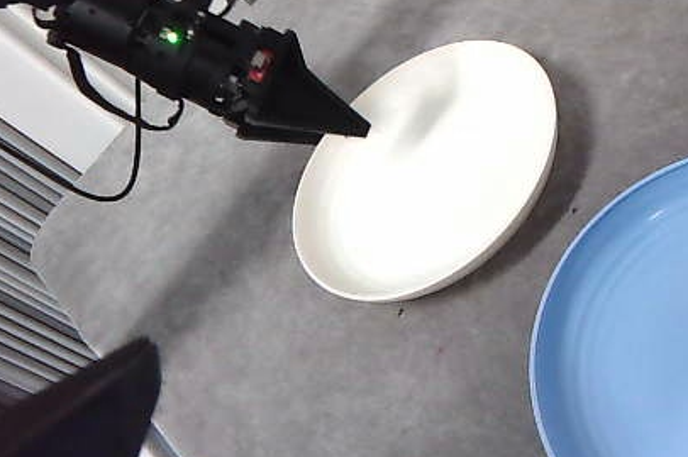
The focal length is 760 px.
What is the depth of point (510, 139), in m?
0.486
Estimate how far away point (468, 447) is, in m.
0.387
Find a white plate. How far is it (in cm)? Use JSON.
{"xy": [400, 209], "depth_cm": 51.1}
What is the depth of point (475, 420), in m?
0.393
